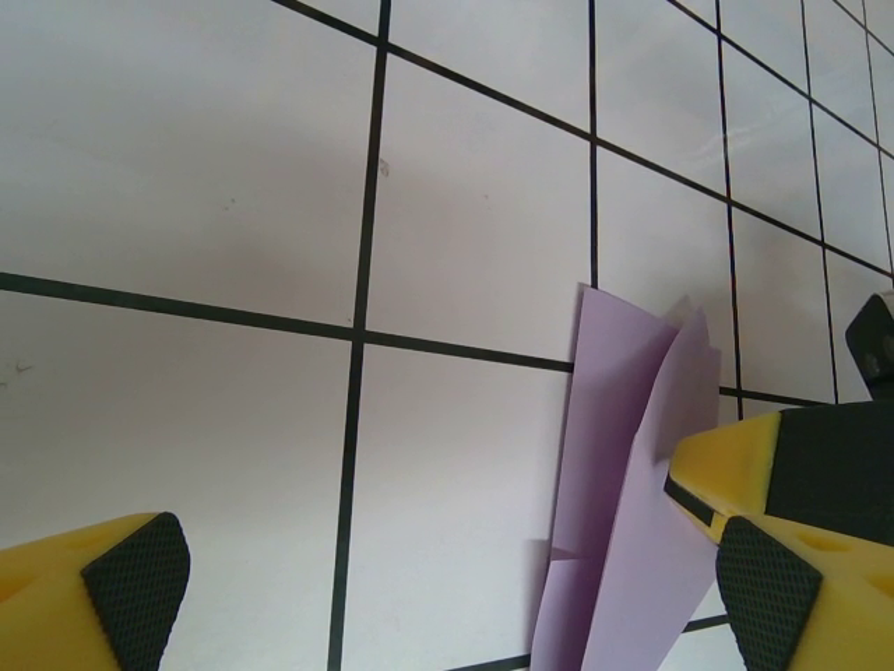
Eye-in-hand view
the plane at [629, 489] lateral side vs the fingertips: Right.
the plane at [629, 489] forward offset from the jaw tips along the gripper's axis: 10.0 cm.
fingertips to the bare black-lined grid at [183, 168] along approach axis: 8.1 cm.
wrist-cam end effector alignment to the bare black-lined grid at [183, 168]: 7.1 cm to the left, then 4.8 cm up.
